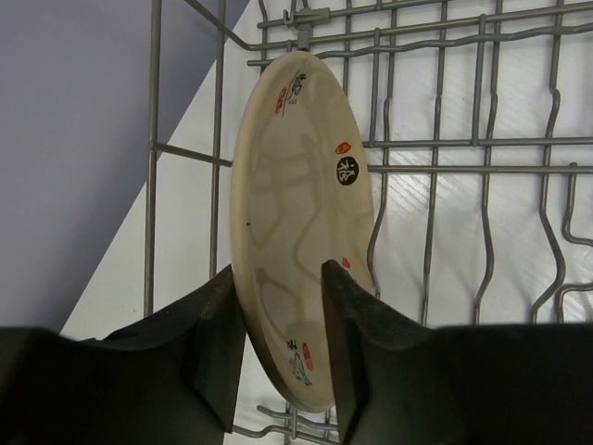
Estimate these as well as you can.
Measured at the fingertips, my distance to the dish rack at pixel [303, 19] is 7.0 inches.
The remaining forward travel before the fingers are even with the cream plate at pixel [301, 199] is 1.2 inches.
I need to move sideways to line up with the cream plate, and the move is 0.3 inches to the right.
